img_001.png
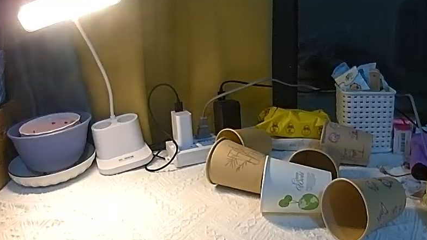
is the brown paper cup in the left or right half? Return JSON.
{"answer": "right"}
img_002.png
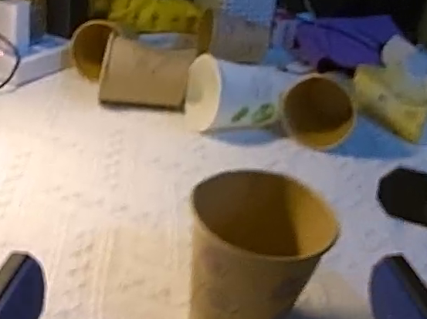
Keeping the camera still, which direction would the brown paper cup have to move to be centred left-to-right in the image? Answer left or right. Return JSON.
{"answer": "right"}
